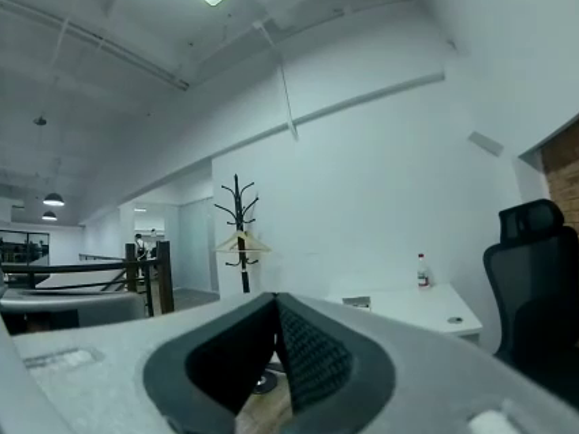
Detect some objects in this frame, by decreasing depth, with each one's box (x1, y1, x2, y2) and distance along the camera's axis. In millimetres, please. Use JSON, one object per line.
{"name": "black coat rack", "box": [215, 174, 258, 293], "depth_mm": 1639}
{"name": "wooden clothes hanger", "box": [215, 230, 272, 253], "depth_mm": 1589}
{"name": "clear bottle", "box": [417, 253, 431, 288], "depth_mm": 1015}

